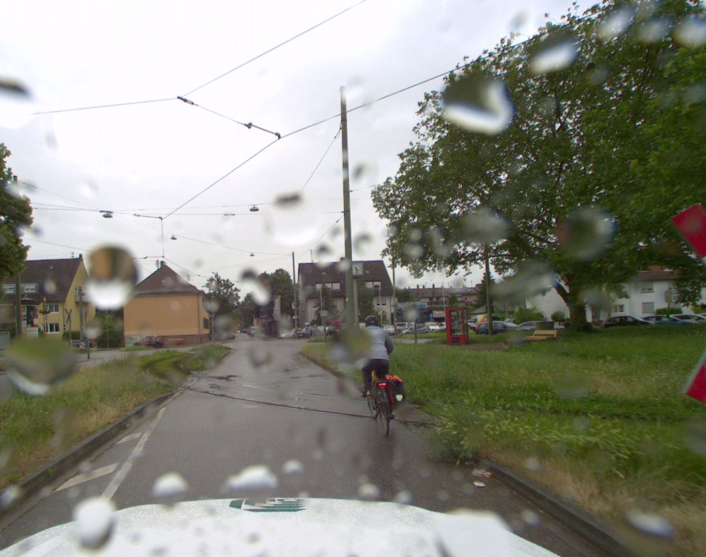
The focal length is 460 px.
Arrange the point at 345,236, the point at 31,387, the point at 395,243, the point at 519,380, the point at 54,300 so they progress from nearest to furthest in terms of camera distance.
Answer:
the point at 31,387
the point at 519,380
the point at 345,236
the point at 395,243
the point at 54,300

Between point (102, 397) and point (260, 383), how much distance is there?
5.36 m

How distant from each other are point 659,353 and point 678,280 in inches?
631

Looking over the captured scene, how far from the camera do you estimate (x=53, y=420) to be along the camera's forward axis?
5526 millimetres

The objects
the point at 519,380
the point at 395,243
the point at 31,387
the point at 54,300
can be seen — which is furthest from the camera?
the point at 54,300

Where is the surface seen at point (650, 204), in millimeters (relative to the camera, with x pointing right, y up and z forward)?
(9943, 2376, 18668)

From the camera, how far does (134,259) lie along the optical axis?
872 inches

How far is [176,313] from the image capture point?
186ft

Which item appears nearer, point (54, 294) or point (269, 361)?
point (269, 361)

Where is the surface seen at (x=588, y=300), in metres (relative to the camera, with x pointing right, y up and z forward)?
(1.56, -0.17, 3.54)

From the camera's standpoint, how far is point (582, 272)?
358 cm

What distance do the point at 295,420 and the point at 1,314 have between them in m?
67.6

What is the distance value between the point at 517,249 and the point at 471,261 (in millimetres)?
2867

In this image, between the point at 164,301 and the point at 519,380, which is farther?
the point at 164,301

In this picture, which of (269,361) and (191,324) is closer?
(269,361)

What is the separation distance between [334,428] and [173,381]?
8201 millimetres

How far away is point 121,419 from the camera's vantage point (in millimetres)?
6479

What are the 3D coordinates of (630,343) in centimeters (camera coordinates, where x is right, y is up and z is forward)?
(1054, -263, 2041)

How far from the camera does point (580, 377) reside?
9058 millimetres

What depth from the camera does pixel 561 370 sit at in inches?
399

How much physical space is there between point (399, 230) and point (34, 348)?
25.1m

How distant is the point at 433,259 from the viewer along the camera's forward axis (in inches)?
1467

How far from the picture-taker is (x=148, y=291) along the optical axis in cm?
5620
